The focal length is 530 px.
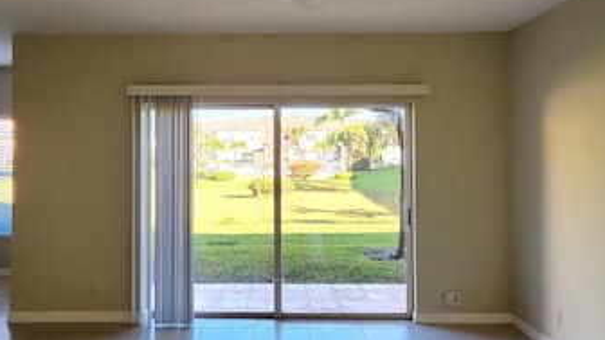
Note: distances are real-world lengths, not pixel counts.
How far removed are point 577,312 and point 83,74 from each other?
418 centimetres

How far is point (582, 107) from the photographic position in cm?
351

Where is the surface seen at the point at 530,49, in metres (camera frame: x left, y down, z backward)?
(-1.78, -0.95, -4.20)

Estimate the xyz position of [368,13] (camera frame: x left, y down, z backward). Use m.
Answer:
(-0.48, -1.17, -3.90)

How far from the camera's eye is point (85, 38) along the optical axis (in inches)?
175

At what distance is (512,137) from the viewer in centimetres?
454

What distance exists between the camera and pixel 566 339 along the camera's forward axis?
3.75 m

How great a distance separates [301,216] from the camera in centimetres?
468

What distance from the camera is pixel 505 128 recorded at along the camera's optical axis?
15.1 feet

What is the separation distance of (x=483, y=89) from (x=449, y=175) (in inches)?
31.5

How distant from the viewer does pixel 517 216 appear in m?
4.48

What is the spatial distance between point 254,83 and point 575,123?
244 centimetres

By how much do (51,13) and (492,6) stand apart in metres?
3.21

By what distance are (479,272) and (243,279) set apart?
6.76 ft

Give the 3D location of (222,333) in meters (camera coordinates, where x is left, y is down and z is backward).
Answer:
(0.65, 1.31, -4.24)

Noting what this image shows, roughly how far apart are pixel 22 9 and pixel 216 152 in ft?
6.16

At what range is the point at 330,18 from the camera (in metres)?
4.03

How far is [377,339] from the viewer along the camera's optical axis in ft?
13.7
